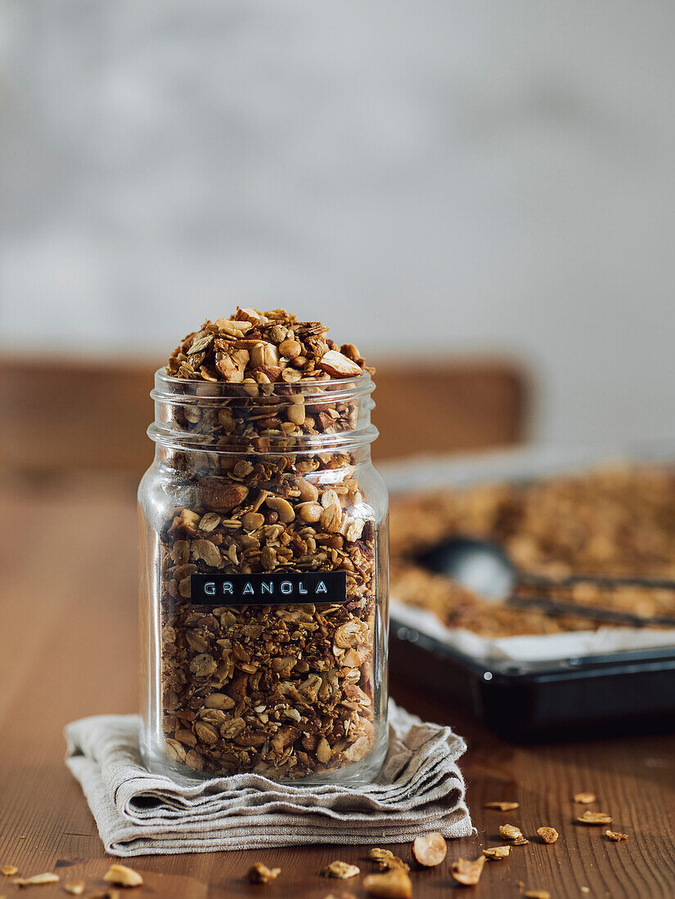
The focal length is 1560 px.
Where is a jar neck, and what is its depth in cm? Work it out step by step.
Pixel: (264, 419)
Edge pixels: (155, 415), (369, 421)
Apparent size = √((369 − 155)² + (421 − 415)²) = 214 px
Physical size ≈ 7.7 cm
Depth = focal length × physical size ÷ apparent size = 1560 × 7.7 ÷ 214 = 56.1 cm
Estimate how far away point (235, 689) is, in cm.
55.4
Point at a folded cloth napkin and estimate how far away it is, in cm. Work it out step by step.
Pixel: (260, 799)
Edge pixels: (87, 796), (461, 796)
Apparent size = 461 − 87 = 374 px
Physical size ≈ 13.4 cm
Depth = focal length × physical size ÷ apparent size = 1560 × 13.4 ÷ 374 = 55.9 cm
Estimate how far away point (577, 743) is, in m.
0.65
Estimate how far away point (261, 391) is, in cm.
54.8
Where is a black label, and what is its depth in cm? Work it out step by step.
Pixel: (267, 589)
Edge pixels: (191, 591), (344, 585)
Apparent size = √((344 − 191)² + (591 − 585)²) = 153 px
Physical size ≈ 5.4 cm
Depth = focal length × physical size ÷ apparent size = 1560 × 5.4 ÷ 153 = 55.1 cm
